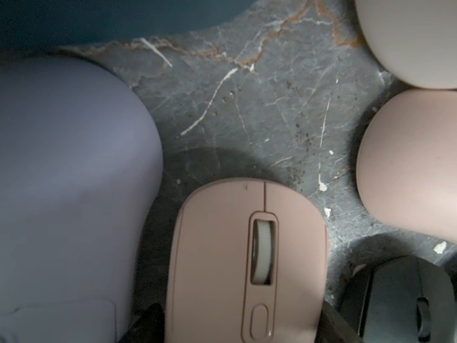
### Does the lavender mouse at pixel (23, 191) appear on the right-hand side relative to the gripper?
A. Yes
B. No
B

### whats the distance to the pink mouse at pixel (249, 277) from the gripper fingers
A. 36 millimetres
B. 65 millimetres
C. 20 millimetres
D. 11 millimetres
A

